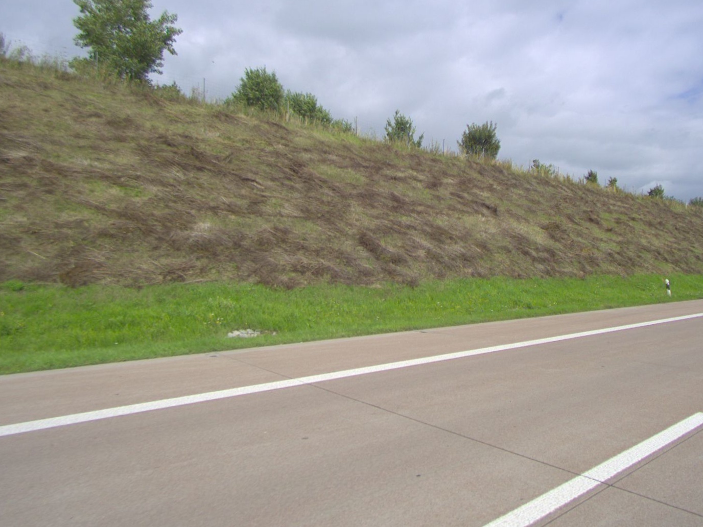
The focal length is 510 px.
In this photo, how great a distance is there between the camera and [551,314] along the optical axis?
15.4 metres

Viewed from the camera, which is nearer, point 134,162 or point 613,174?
point 134,162

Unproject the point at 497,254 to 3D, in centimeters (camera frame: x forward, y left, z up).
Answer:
(2455, -717, 44)

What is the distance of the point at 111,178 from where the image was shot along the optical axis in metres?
16.8

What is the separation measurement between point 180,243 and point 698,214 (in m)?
72.7

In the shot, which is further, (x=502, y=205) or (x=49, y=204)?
(x=502, y=205)

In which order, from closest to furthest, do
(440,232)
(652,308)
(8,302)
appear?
1. (8,302)
2. (652,308)
3. (440,232)

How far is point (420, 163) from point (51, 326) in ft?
85.3

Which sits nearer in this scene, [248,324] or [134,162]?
[248,324]

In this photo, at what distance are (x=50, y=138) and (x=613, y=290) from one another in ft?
83.2

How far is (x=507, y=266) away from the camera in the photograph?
23.6m

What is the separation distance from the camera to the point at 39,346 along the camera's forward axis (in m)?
9.52

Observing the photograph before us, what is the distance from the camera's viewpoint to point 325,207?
21374mm

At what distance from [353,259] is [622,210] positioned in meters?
37.7

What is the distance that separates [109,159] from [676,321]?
18.3 m

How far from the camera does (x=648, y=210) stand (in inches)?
2053

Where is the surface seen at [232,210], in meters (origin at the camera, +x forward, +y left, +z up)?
(18.10, 4.19, 1.80)

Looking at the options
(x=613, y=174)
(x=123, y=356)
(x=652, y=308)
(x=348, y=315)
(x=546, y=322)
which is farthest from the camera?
(x=613, y=174)

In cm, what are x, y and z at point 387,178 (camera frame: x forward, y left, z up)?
(2772, -200, 449)

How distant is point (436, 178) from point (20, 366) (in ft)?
85.2

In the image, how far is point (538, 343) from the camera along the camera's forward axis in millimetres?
9501

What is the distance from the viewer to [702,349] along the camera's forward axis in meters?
8.81

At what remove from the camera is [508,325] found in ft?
41.3
